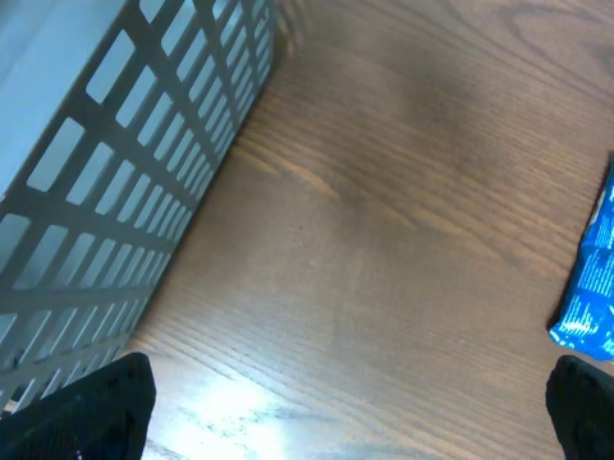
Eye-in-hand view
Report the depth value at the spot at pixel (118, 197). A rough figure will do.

22 centimetres

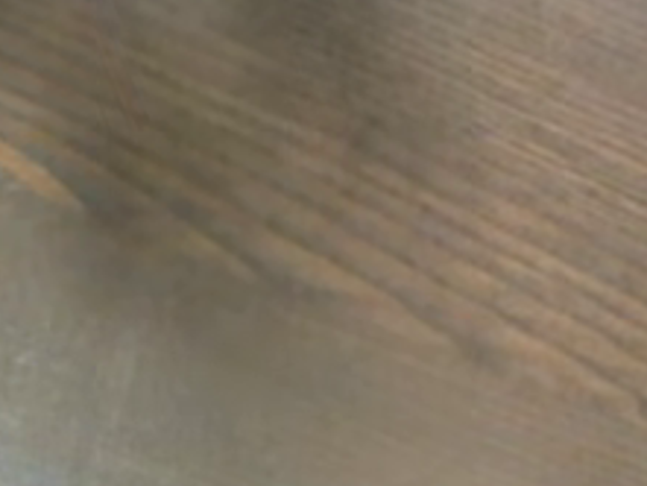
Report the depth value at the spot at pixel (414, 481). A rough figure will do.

39 centimetres

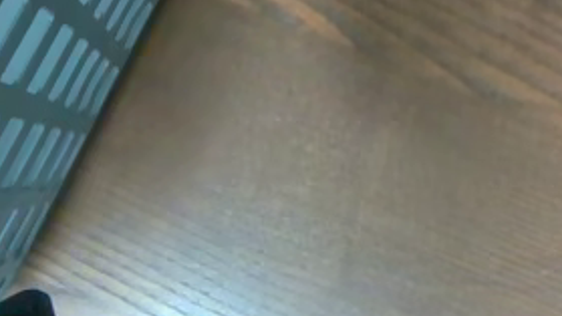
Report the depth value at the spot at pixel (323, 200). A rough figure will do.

37 centimetres

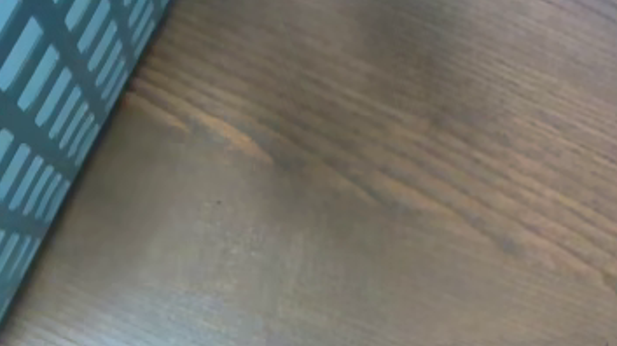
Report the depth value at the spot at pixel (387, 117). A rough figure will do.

40 centimetres

